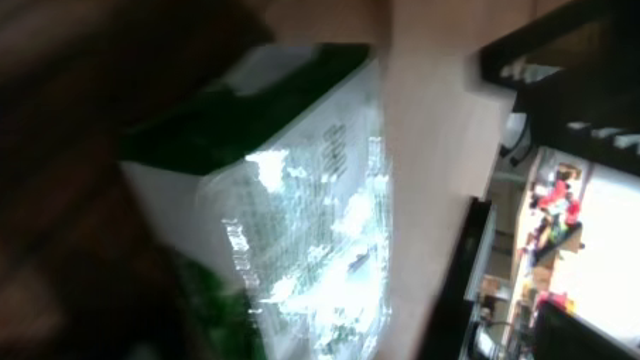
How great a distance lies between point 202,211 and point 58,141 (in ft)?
0.078

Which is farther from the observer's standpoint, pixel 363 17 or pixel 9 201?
pixel 363 17

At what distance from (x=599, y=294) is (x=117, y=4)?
3.213m

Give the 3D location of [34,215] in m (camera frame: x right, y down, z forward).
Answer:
(-0.042, 0.005, 0.071)

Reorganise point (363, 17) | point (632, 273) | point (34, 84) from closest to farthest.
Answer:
point (34, 84)
point (363, 17)
point (632, 273)

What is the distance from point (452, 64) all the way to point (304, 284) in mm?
201

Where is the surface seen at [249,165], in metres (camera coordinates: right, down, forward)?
(-0.010, -0.002, 0.070)

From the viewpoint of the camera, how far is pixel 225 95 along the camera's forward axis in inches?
3.42

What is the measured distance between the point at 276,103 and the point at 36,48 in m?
0.035

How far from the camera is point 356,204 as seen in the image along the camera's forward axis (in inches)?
4.06

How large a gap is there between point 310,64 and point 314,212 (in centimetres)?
3.0

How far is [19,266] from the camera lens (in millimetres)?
70

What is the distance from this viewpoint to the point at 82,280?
8.0 cm

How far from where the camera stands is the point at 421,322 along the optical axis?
0.321m

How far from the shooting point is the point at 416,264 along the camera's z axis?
0.901 feet

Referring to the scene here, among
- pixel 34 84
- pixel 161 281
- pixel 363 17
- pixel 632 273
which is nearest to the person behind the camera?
pixel 34 84

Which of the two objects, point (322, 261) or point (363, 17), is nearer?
point (322, 261)

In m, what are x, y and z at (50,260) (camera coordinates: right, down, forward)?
(-0.041, 0.012, 0.074)

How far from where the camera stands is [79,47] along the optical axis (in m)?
0.071

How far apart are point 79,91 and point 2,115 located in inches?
0.44

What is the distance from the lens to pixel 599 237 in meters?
2.540

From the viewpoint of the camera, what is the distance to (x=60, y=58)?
0.069m
